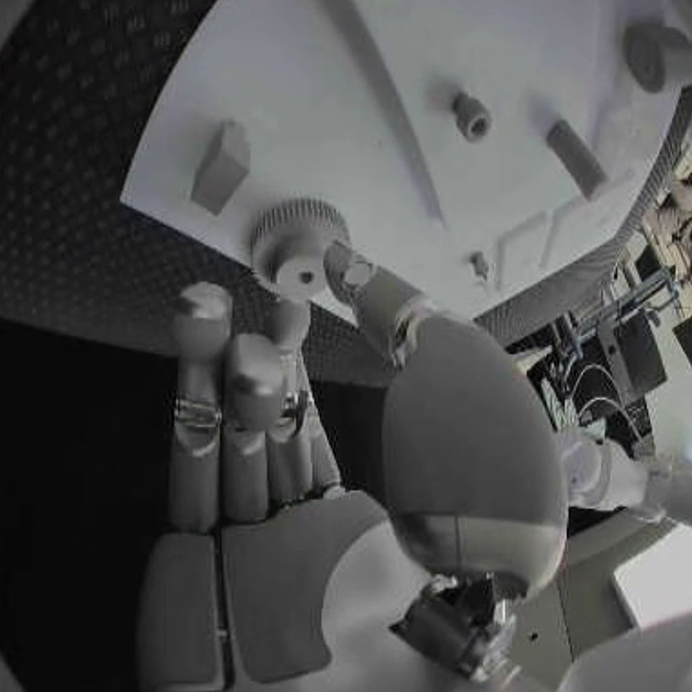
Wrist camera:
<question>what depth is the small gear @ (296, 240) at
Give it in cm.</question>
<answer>about 11.9 cm</answer>
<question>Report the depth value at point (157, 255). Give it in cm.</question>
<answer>about 11.5 cm</answer>
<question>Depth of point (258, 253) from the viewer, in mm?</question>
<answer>about 120 mm</answer>
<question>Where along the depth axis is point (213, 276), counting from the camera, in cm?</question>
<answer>about 14.5 cm</answer>
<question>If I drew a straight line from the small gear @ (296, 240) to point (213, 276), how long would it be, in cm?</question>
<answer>about 6.8 cm</answer>
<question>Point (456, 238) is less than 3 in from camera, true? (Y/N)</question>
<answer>N</answer>
